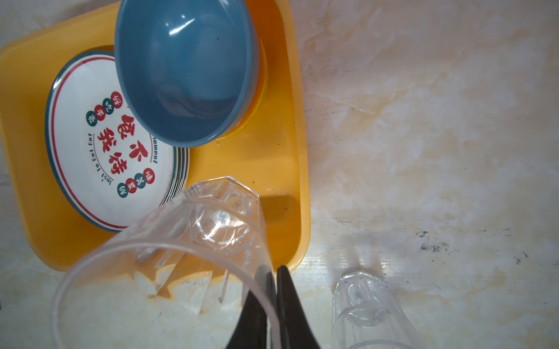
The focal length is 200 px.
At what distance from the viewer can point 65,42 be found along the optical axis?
0.21 metres

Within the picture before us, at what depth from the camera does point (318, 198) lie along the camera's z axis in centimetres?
23.0

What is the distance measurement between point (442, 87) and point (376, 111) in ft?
0.20

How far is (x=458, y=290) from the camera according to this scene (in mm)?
209

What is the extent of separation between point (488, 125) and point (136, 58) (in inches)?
12.63

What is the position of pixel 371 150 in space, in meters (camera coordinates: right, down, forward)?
(0.108, -0.016, 0.211)

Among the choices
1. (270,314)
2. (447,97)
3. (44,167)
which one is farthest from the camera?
(44,167)

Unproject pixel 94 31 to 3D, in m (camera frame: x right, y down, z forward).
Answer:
(-0.180, -0.128, 0.199)

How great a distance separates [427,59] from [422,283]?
0.22 metres

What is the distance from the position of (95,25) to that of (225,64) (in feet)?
0.47

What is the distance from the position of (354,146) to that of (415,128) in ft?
0.20

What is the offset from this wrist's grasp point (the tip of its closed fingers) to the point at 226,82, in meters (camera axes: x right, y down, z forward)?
(-0.038, -0.117, 0.073)

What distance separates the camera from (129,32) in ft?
0.49

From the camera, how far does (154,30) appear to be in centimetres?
15.6

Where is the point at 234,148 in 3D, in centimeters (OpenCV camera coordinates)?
(-4.6, -2.0, 24.2)

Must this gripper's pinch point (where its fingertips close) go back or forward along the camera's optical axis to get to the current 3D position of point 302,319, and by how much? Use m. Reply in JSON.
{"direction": "back", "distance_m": 0.031}

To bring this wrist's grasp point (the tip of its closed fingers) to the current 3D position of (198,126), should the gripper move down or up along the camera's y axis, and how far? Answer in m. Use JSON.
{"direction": "up", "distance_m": 0.081}

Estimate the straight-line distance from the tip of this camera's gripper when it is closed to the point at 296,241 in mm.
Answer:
84

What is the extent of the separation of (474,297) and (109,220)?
42.9cm

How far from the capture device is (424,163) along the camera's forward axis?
0.20 m

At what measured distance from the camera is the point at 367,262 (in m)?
0.23

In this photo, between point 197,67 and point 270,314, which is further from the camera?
point 197,67

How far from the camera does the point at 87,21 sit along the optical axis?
0.610 ft

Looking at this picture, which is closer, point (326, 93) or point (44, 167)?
point (326, 93)

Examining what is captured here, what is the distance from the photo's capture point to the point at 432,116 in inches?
7.68

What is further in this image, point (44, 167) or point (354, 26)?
point (44, 167)

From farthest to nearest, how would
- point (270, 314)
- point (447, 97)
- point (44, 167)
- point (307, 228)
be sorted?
1. point (44, 167)
2. point (447, 97)
3. point (307, 228)
4. point (270, 314)
